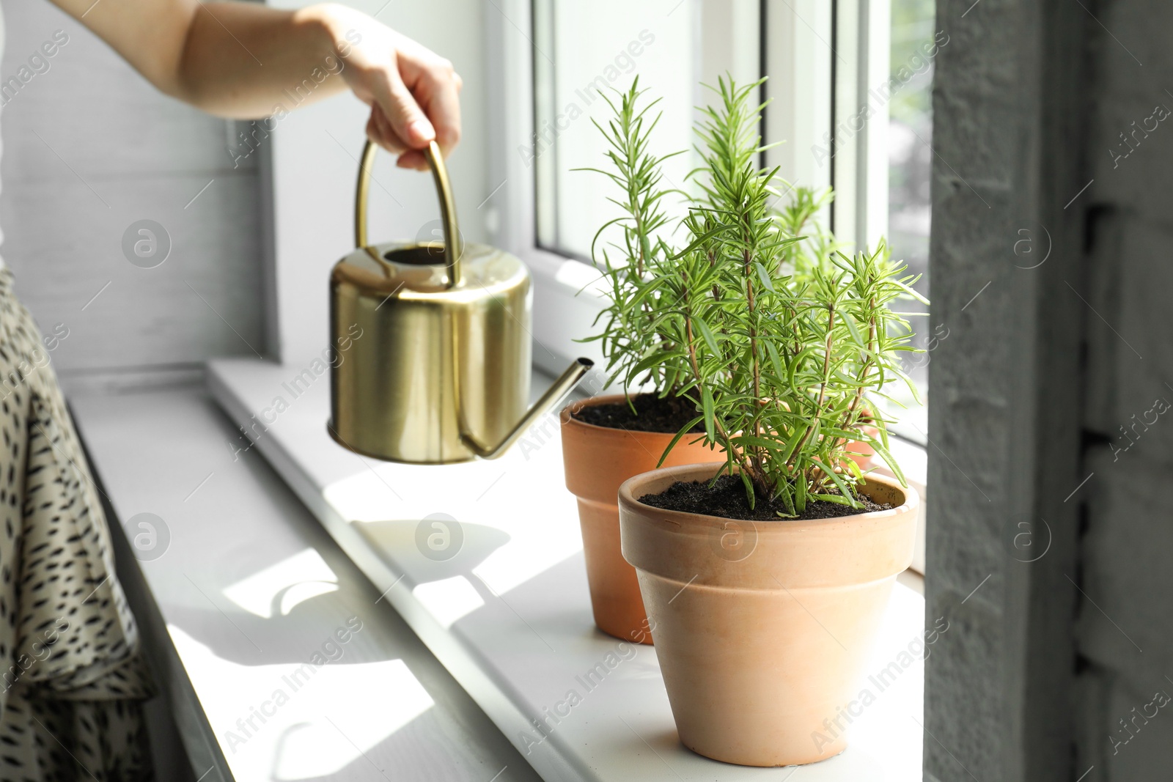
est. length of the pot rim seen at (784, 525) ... 15 centimeters.
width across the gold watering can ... 14 centimeters.
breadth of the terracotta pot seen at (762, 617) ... 15 centimeters.
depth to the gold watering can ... 113 centimeters.
